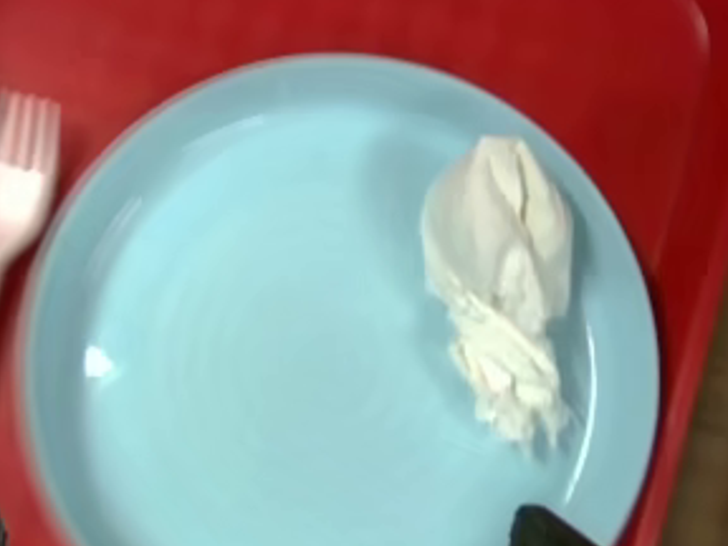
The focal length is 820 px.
The scene depth at the spot at pixel (701, 72) is 11 inches.
In this image, the depth of the spot at pixel (552, 332) is roughly 10 inches.
The depth of the spot at pixel (506, 352) is 10 inches.
Taking depth into account, the spot at pixel (701, 72) and the spot at pixel (307, 208) are 5 inches apart.
Taking depth into account, the spot at pixel (195, 64) and the spot at pixel (11, 304) are 4 inches apart.
In camera coordinates, the spot at pixel (304, 243) has a depth of 11 inches.
The z-distance from the camera to the spot at pixel (195, 64) is 11 inches.
The depth of the spot at pixel (307, 208) is 11 inches.
